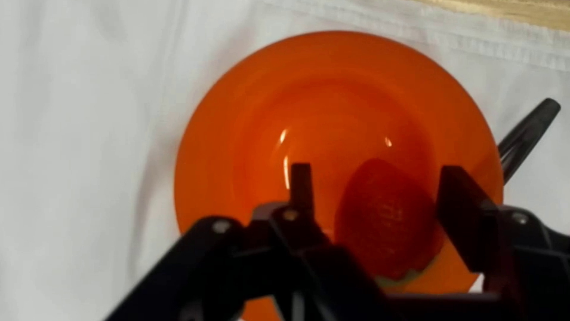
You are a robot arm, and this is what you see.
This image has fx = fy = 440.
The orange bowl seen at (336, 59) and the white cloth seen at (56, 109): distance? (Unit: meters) Somewhere around 0.138 m.
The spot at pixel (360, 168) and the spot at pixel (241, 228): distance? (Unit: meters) Somewhere around 0.079 m.
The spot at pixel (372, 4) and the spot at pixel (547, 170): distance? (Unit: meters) Somewhere around 0.108 m.
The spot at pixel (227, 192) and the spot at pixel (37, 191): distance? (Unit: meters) Somewhere around 0.107 m.
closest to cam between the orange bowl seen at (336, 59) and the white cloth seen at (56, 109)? Pretty sure it's the orange bowl.
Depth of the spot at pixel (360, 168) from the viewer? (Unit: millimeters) 182 mm, roughly.
